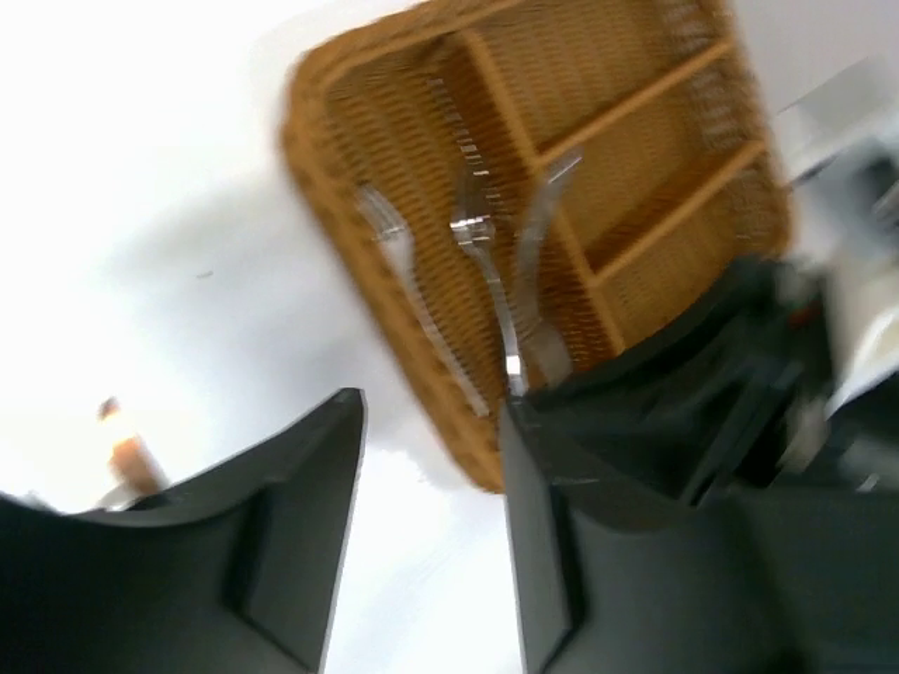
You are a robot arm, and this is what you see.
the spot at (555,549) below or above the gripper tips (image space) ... below
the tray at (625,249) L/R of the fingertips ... right
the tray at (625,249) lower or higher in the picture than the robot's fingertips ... higher
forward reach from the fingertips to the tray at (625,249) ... 20.9 centimetres
